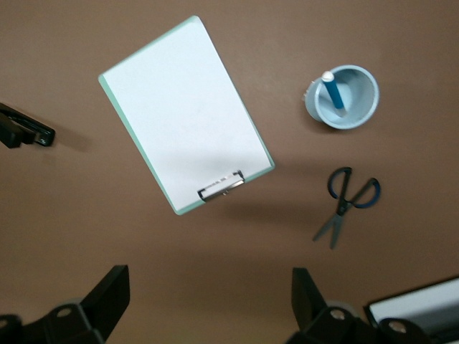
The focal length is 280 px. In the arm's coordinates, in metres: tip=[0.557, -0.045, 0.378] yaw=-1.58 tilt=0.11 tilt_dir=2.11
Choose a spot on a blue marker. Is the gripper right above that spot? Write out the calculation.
Blue marker: at (327, 77)
Where the gripper would land: (241, 170)
Gap right in the image ≈ 0.124 m
Gap up in the image ≈ 0.150 m
Image right, in the arm's axes = (cos(yaw), sin(yaw)) = (cos(-1.58), sin(-1.58)) = (-0.009, -1.000)
Image up, in the arm's axes = (-sin(yaw), cos(yaw)) = (1.000, -0.009)
Move = gap right * image right + gap up * image up = 0.124 * (-0.009, -1.000) + 0.150 * (1.000, -0.009) = (0.149, -0.125) m
New position = tip + move = (0.557, -0.045) + (0.149, -0.125) = (0.706, -0.170) m
Length of the move = sqrt(0.149^2 + (-0.125)^2) = 0.194 m
Lined up (within 0.02 m)? 0.194 >= 0.02, so no
